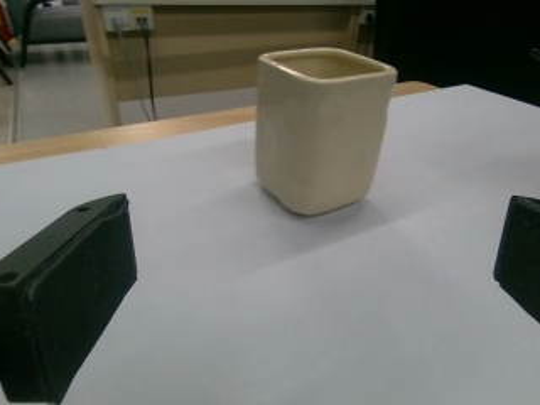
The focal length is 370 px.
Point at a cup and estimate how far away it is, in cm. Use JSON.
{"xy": [324, 127], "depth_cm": 24.0}
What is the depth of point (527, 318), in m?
0.218
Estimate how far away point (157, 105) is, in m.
1.607
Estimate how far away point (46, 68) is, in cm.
315.3
